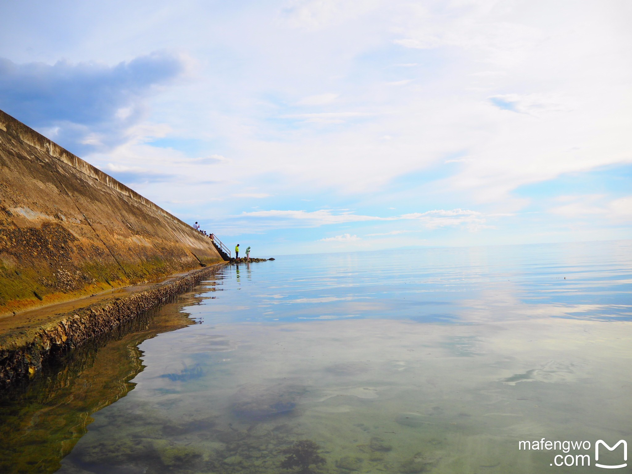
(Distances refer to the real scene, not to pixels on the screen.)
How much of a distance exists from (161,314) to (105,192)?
7615 millimetres

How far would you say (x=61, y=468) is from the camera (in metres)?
2.31

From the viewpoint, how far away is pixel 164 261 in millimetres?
14500

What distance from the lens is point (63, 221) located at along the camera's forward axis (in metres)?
7.64

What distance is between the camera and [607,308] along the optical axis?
7.72 m

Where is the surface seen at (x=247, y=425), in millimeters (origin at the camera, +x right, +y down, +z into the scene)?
(-506, 1388, 2889)

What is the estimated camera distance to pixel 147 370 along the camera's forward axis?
167 inches

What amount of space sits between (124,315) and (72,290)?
90 cm

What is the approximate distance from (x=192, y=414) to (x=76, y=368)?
6.34 ft

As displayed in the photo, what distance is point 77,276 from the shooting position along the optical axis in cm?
684

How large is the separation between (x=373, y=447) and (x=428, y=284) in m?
12.1

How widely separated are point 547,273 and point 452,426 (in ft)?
55.0

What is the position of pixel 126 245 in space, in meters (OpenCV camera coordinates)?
(-5.29, 0.25, 10.93)

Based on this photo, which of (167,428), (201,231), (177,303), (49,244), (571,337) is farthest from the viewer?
(201,231)

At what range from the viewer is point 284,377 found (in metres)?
3.98

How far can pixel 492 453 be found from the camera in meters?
2.47

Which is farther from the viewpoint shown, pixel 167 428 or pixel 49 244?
pixel 49 244

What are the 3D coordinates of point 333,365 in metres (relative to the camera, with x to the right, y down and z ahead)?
(0.20, 1.44, 4.37)

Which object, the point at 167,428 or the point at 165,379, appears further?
the point at 165,379

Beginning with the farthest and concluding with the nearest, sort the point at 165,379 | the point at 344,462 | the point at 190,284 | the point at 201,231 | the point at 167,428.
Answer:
the point at 201,231, the point at 190,284, the point at 165,379, the point at 167,428, the point at 344,462

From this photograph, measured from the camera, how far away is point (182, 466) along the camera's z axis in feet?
7.72

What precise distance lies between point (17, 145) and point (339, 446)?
372 inches

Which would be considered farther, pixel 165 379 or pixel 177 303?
pixel 177 303
